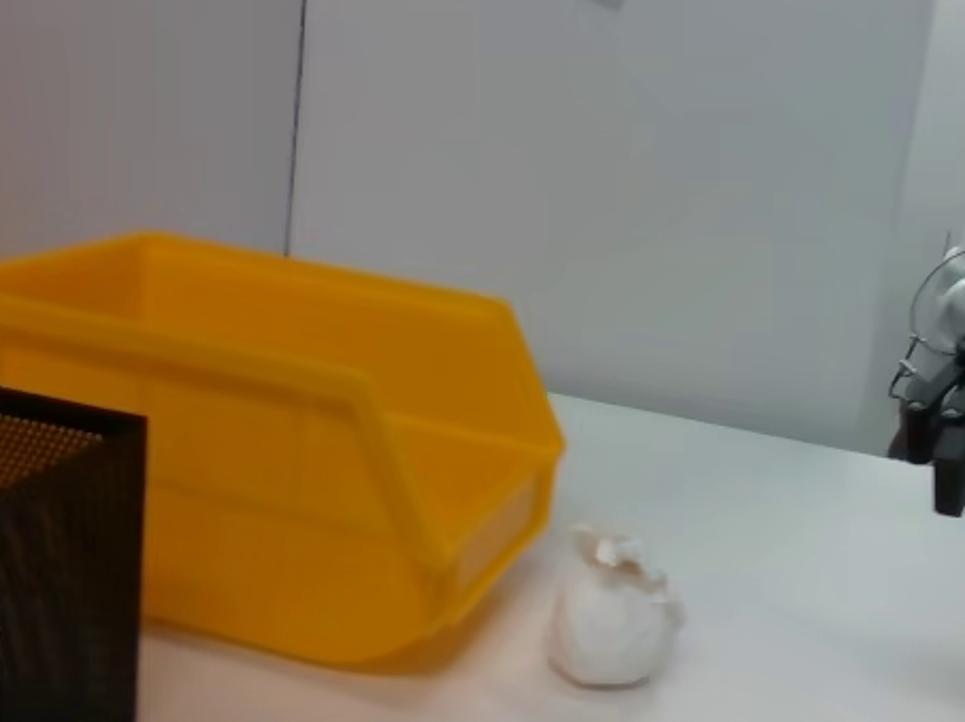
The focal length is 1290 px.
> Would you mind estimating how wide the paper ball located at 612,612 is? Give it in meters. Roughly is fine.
The paper ball located at 612,612: about 0.05 m.
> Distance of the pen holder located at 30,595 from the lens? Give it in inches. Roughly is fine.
The depth is 14 in.
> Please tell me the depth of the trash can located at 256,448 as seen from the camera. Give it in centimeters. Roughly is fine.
It's about 45 cm away.
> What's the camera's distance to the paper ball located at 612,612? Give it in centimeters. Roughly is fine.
I'd say 50 cm.
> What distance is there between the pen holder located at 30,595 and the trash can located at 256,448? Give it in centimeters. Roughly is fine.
It comes to 11 cm.
